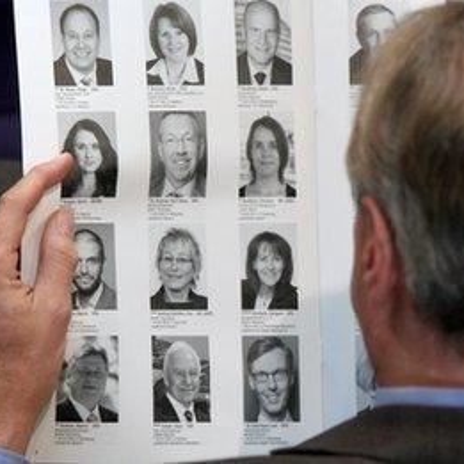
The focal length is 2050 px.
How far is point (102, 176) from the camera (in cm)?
142.0
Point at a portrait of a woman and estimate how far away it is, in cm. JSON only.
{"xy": [178, 272], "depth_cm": 142.7}
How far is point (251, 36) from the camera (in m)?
1.426
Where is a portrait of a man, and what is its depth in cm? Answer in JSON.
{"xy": [180, 155], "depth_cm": 142.5}
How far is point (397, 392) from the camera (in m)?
1.216
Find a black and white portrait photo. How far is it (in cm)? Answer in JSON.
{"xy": [180, 379], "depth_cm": 142.7}
